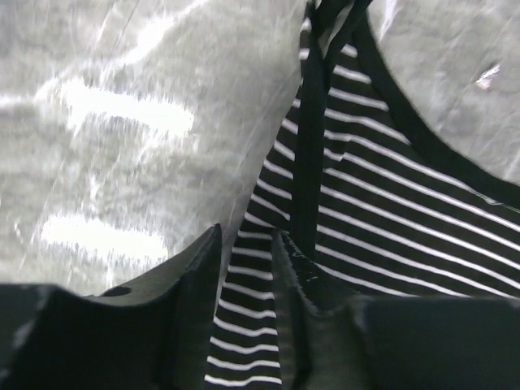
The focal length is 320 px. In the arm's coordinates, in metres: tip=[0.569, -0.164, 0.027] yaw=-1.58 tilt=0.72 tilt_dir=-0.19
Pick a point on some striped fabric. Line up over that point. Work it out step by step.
Striped fabric: pixel (405, 231)
Spot straight below the gripper: (245, 231)
Offset right in the picture ≈ 0.083 m
Offset up in the picture ≈ -0.001 m
Picture right, in the arm's axes = (cos(yaw), sin(yaw)) = (cos(-1.58), sin(-1.58)) = (-0.009, -1.000)
Picture up, in the arm's axes = (-sin(yaw), cos(yaw)) = (1.000, -0.009)
Move = offset right × picture right + offset up × picture up = 0.083 × (-0.009, -1.000) + (-0.001) × (1.000, -0.009) = (-0.002, -0.083) m
New position = tip + move = (0.569, -0.164) + (-0.002, -0.083) = (0.567, -0.247) m
Distance to move = √((-0.002)² + (-0.083)²) = 0.083 m
Lined up already (within 0.02 m)? 0.083 ≥ 0.02, so no
